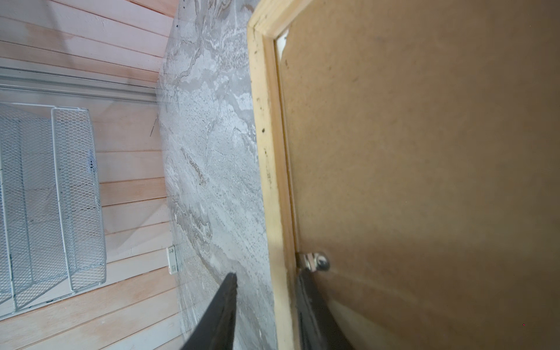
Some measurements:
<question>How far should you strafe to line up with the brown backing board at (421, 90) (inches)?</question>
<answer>About 1.8 in to the right, I think.</answer>
